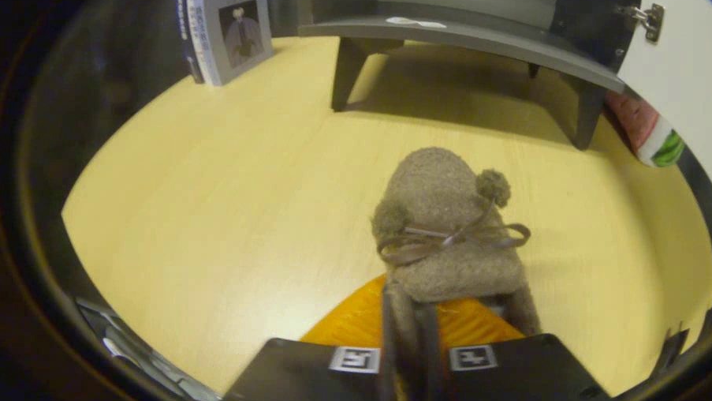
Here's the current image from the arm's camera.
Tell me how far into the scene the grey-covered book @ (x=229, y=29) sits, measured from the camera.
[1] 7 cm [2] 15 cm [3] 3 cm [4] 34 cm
4
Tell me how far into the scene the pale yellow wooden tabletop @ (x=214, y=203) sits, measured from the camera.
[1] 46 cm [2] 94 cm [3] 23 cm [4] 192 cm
3
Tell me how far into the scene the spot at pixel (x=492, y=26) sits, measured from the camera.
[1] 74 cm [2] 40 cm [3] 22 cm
3
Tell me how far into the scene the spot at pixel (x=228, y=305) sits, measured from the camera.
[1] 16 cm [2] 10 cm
1
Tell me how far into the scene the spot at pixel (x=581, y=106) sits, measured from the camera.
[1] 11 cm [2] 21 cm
2
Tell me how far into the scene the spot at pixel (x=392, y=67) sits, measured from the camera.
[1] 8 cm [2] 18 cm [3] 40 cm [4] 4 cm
3
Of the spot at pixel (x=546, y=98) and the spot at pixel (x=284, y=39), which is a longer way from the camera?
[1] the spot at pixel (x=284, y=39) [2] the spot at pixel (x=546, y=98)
1
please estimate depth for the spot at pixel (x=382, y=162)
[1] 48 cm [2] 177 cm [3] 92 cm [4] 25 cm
4
